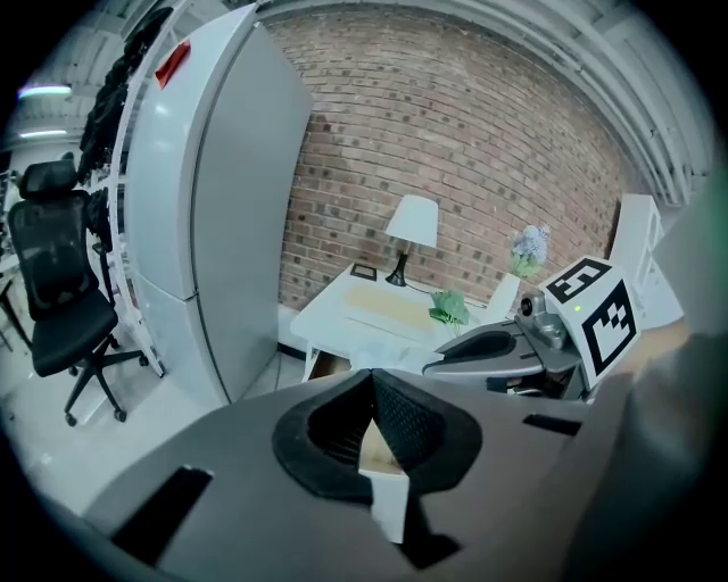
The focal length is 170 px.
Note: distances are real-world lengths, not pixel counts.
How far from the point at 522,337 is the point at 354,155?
2.977ft

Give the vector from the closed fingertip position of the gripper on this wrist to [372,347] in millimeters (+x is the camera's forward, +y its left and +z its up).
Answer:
(62, 2, -7)

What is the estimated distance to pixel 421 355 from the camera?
0.16 meters

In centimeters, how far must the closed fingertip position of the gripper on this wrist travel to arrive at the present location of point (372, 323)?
28.6

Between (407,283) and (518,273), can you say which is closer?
(518,273)

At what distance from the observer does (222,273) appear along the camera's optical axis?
477 mm

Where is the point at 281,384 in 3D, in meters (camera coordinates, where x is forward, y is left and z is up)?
(0.881, 0.504, -0.571)

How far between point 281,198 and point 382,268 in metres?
0.59

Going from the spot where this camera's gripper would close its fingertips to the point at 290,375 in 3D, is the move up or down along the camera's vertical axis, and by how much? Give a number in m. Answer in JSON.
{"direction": "down", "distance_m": 0.494}

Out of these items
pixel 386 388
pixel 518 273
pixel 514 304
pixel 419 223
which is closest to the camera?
pixel 386 388

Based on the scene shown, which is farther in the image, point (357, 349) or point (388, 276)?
point (388, 276)

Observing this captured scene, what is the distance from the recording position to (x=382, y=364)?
16.4 cm

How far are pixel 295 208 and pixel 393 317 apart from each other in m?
0.78

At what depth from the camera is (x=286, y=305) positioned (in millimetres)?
1022

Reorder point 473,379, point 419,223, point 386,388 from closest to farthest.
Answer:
point 386,388, point 473,379, point 419,223

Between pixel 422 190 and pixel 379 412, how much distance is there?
86.3 centimetres

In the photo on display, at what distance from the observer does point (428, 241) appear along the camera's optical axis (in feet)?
1.97

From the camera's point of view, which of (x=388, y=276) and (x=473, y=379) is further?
(x=388, y=276)

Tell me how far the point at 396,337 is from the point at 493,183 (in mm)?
883

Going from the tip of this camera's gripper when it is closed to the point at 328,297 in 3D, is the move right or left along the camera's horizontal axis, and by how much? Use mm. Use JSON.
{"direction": "left", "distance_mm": 115}

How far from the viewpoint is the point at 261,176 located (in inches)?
19.65

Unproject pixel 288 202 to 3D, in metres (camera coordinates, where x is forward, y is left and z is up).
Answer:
(0.802, 0.410, 0.453)

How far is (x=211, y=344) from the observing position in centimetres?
47.6

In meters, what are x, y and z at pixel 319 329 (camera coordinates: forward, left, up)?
(0.341, 0.098, -0.083)

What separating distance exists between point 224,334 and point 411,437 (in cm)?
75.7

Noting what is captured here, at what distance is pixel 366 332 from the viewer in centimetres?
37.4

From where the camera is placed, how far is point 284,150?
552mm
